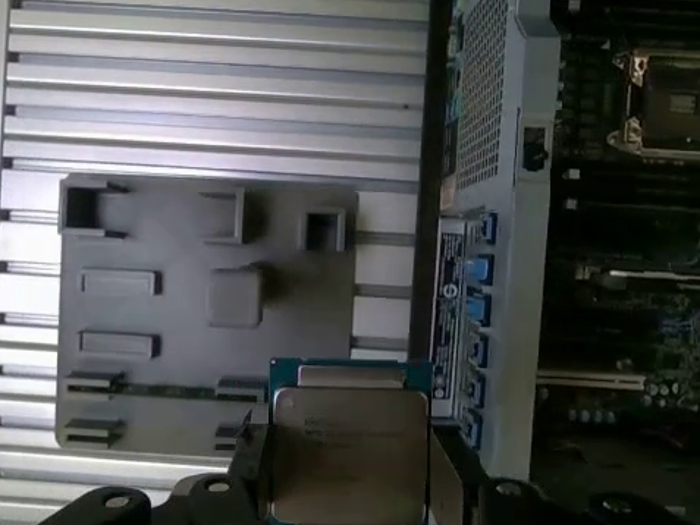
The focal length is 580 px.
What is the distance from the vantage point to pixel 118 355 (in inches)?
16.26

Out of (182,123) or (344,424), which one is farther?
(182,123)

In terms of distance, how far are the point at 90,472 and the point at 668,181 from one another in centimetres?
47.7

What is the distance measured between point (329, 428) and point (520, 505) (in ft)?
0.203

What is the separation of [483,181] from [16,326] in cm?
35.5

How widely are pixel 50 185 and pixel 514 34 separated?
33.9 centimetres

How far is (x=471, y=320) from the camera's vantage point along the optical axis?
31.1 cm

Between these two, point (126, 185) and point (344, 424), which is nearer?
point (344, 424)

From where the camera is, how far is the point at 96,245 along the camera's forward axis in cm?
41.7

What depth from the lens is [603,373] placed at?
0.414 m

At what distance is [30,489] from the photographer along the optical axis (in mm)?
426

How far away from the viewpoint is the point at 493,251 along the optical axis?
28.9 centimetres

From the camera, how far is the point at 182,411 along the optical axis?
1.387 feet

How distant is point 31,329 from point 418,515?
0.373 meters

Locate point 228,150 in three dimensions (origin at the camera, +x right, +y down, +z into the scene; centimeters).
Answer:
(-9.1, -8.4, 42.9)

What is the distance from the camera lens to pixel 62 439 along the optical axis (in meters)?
0.397

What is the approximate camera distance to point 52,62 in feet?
1.378

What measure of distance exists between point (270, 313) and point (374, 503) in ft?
0.913

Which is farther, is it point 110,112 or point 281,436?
point 110,112

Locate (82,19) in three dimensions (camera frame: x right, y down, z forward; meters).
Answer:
(-0.200, -0.183, 0.421)

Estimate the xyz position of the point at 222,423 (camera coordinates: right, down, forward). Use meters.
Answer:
(-0.095, 0.119, 0.423)
